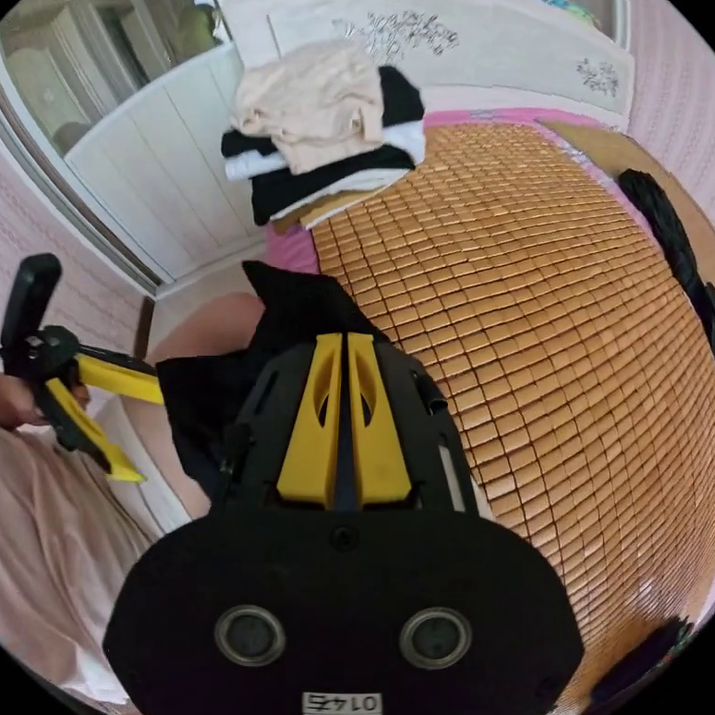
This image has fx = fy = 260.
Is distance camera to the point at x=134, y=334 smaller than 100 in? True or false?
True.
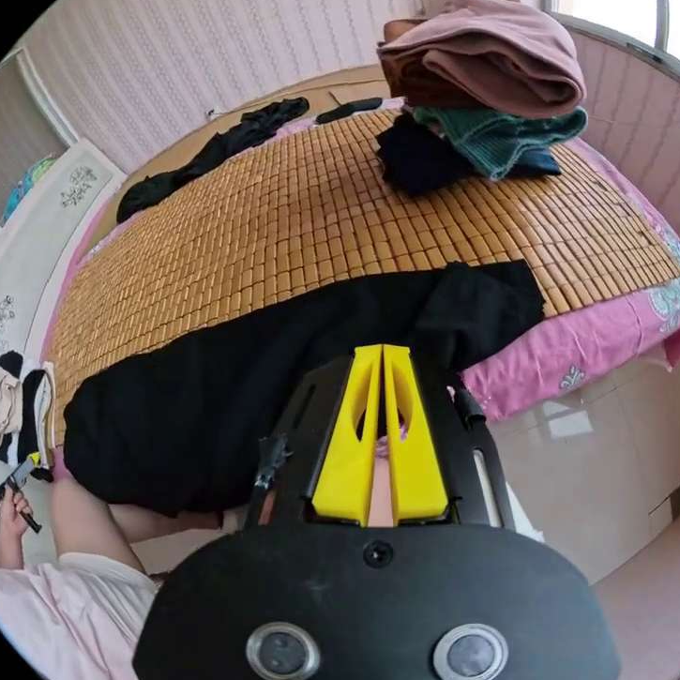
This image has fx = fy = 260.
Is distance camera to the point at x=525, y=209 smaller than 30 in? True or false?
True.
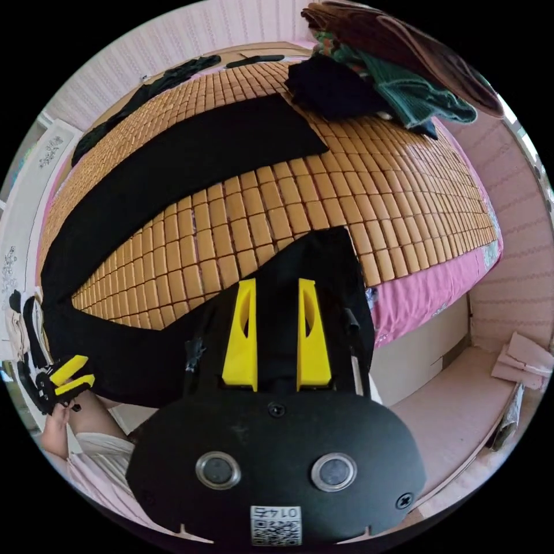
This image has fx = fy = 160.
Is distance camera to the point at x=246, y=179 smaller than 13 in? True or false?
True.
